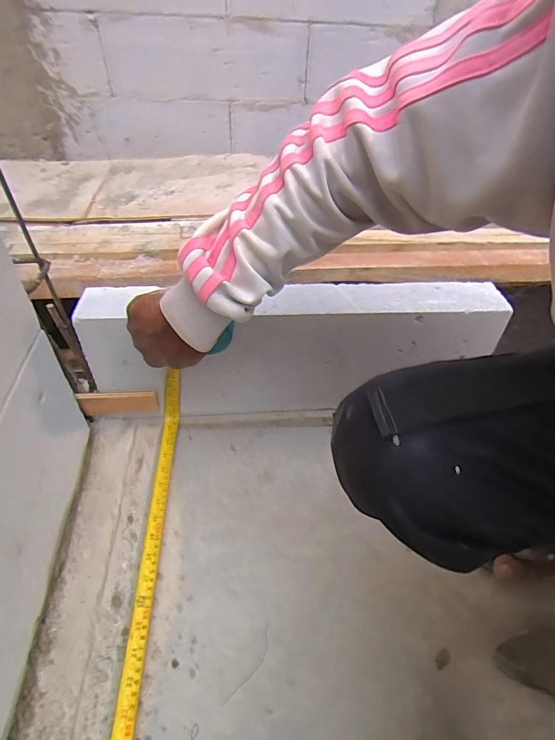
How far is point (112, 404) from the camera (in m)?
0.621
